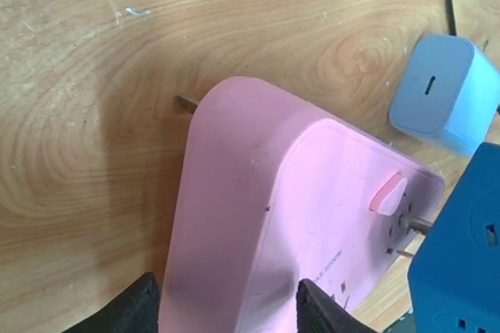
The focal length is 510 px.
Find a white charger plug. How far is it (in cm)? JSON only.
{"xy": [452, 85], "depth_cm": 20.4}
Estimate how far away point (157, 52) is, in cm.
14.0
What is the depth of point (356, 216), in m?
0.158
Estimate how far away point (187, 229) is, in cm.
13.6
